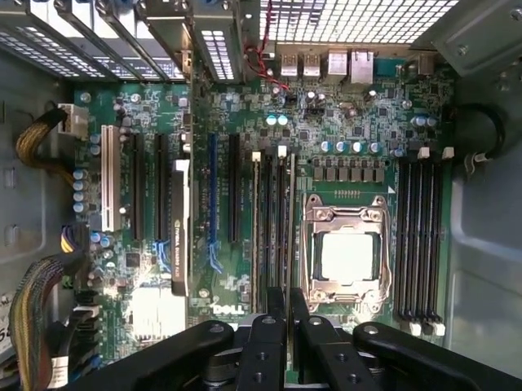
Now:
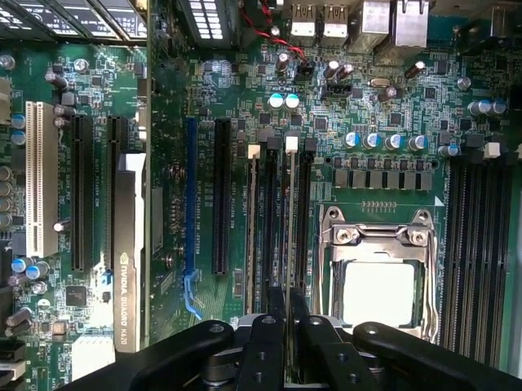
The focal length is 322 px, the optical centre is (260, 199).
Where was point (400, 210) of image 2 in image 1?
[362, 196]
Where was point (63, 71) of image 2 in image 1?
[123, 102]
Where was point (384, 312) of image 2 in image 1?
[351, 270]
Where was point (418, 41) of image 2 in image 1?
[367, 79]
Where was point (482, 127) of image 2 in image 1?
[421, 135]
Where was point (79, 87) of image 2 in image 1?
[134, 113]
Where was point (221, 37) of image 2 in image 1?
[232, 77]
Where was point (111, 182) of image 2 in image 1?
[158, 178]
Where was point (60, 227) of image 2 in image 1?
[124, 210]
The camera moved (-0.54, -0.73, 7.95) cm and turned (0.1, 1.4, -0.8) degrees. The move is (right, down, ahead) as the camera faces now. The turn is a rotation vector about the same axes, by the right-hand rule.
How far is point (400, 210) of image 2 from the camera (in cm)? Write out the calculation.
Same point in image 1: (362, 196)
Lens distortion: small
Corrected for the turn = (362, 196) rotated by (-0.1, -1.4, 0.8) degrees = (353, 198)
Shift in x = 353 - 400 = -47 px
Pixels from centre = 353 - 260 = 93 px
Depth = (focal length × move right - pixels from centre × move ahead) / shift = (322 × (-0.54) - 93 × 7.95) / (-47) = (-173.88 - 739.35) / (-47) = -913.23 / (-47) = 19.4 cm
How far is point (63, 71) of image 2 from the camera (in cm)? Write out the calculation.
Same point in image 1: (123, 102)
Lens distortion: small
Corrected for the turn = (123, 102) rotated by (-0.1, -1.4, 0.8) degrees = (115, 100)
Shift in x = 115 - 63 = 52 px
Pixels from centre = 115 - 260 = -145 px
Depth = (focal length × move right - pixels from centre × move ahead) / shift = (322 × (-0.54) - (-145) × 7.95) / 52 = (-173.88 - (-1152.75)) / 52 = 978.87 / 52 = 18.8 cm
